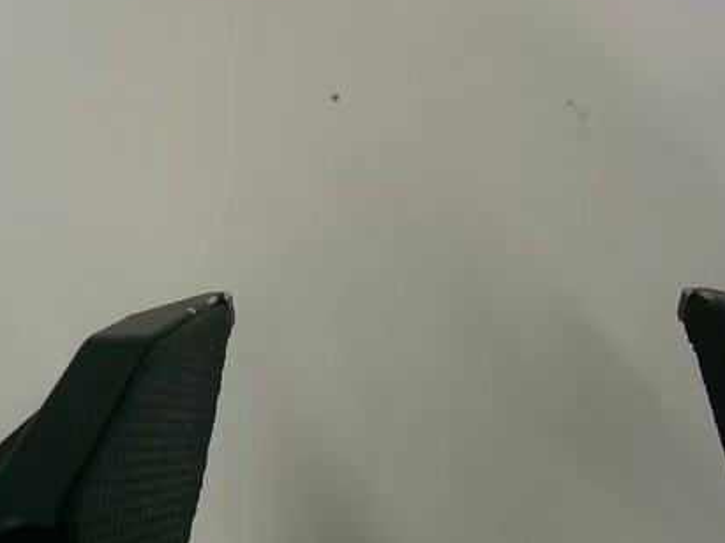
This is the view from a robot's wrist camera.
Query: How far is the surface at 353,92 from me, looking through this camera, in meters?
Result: Roughly 0.240m.
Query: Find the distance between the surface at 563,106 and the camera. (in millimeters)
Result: The camera is 239mm from the surface at 563,106.
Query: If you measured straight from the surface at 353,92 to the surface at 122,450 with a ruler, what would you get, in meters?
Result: ~0.192m
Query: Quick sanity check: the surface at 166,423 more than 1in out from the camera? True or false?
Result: True
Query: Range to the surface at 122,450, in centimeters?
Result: 6.7cm from the camera.
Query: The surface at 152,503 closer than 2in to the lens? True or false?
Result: False
